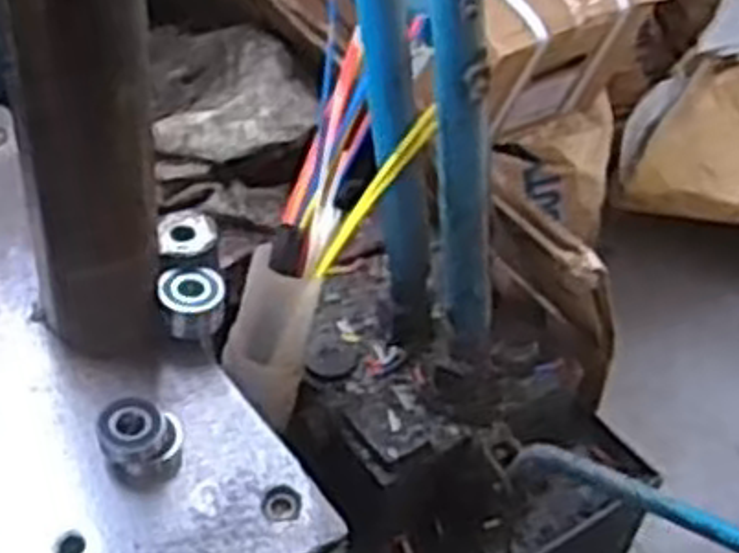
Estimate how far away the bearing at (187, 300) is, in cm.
66.8
